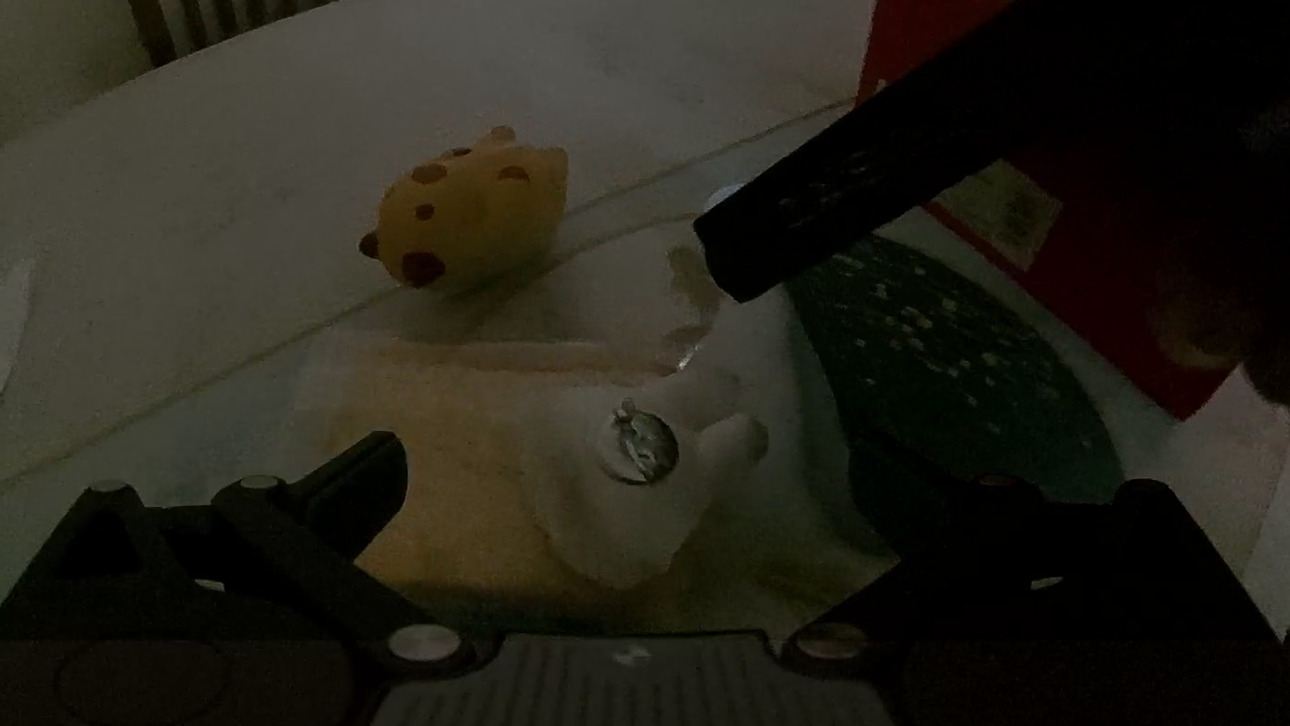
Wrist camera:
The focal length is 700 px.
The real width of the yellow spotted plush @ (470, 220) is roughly 4.6 centimetres.
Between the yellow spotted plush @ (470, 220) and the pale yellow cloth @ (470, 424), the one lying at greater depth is the yellow spotted plush.
